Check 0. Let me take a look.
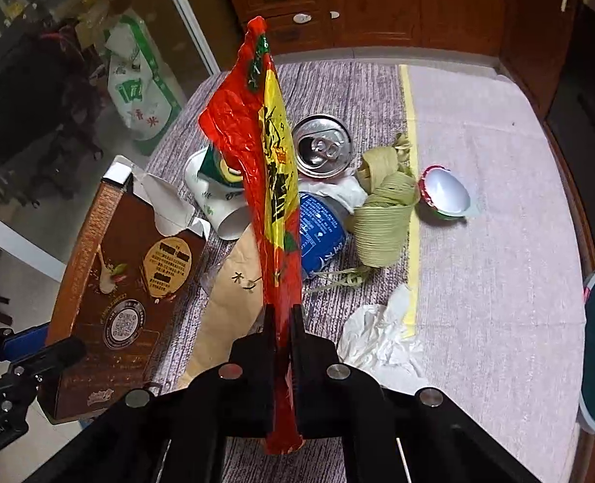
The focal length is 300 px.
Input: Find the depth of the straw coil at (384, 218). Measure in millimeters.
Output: ~197mm.
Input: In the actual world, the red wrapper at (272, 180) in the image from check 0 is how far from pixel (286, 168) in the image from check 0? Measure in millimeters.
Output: ~8mm.
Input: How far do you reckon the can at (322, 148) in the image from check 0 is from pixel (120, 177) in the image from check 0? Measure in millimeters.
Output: ~160mm.
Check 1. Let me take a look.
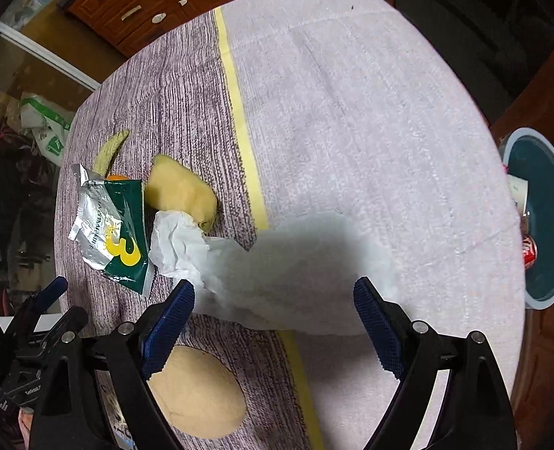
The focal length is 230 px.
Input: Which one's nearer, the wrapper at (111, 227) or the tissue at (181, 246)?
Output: The tissue.
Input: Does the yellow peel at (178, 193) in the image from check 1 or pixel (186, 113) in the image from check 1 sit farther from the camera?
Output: Pixel (186, 113) in the image from check 1.
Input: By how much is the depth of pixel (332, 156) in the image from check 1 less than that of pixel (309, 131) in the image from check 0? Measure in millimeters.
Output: 92mm.
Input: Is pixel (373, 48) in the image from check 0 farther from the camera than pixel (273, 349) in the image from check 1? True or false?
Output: True.
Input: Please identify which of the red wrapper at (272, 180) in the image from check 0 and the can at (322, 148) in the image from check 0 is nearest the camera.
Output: The red wrapper.
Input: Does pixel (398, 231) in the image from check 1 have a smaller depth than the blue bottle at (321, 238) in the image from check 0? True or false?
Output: True.
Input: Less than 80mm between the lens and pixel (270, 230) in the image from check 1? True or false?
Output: False.
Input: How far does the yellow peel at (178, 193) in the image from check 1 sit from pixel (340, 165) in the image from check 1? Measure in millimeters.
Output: ~122mm.
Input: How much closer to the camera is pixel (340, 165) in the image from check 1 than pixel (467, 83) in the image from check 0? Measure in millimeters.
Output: 222mm.
